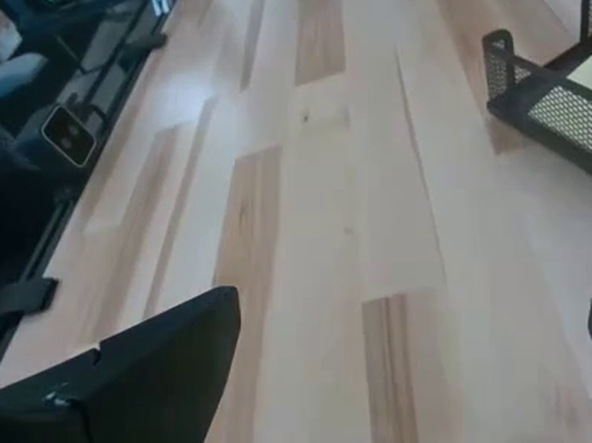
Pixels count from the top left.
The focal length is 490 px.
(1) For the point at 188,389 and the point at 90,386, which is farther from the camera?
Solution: Between the point at 90,386 and the point at 188,389, the one that lies farther from the camera is the point at 188,389.
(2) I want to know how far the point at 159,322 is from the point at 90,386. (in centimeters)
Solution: A straight line from the point at 159,322 to the point at 90,386 would be 2.2 cm long.
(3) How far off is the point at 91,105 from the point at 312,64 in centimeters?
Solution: Going straight from the point at 312,64 to the point at 91,105 covers 22.6 cm.
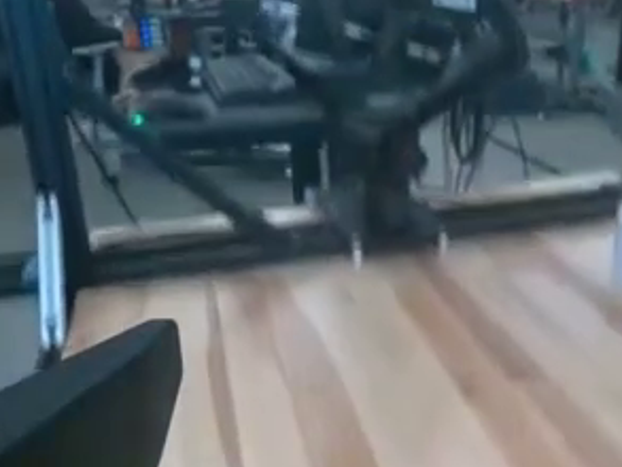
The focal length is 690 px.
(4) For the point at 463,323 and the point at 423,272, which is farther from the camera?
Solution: Between the point at 423,272 and the point at 463,323, the one that lies farther from the camera is the point at 423,272.
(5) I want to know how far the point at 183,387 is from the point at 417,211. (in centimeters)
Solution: A straight line from the point at 183,387 to the point at 417,211 would be 37.4 cm long.
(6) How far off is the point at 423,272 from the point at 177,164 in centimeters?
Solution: Going straight from the point at 177,164 to the point at 423,272 covers 29.4 cm.
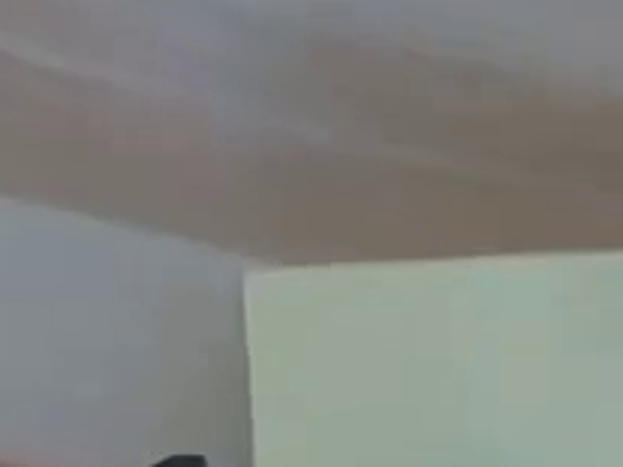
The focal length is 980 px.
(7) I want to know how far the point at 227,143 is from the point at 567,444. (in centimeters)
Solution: A straight line from the point at 227,143 to the point at 567,444 would be 6.6 cm long.
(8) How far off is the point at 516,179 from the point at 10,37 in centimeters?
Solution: Going straight from the point at 10,37 to the point at 516,179 covers 7.8 cm.
